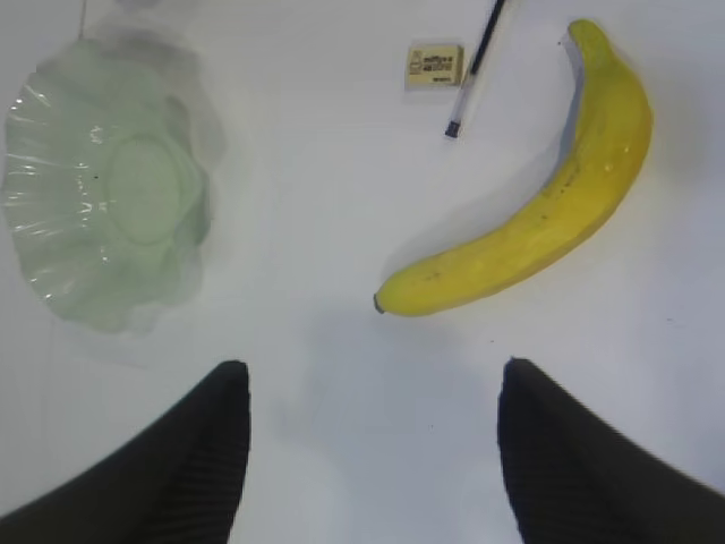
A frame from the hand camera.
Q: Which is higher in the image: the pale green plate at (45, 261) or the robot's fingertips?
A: the pale green plate at (45, 261)
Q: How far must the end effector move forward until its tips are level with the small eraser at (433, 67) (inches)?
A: 9.7
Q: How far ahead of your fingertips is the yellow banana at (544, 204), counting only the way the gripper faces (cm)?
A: 17.2
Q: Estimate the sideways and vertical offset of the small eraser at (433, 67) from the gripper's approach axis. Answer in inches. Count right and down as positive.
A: [1.4, -2.3]
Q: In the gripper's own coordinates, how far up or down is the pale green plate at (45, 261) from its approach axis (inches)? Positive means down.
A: 4.0
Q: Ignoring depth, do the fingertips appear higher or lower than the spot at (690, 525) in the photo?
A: higher
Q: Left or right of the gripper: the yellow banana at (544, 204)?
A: right
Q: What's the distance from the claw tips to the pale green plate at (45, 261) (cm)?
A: 44.3
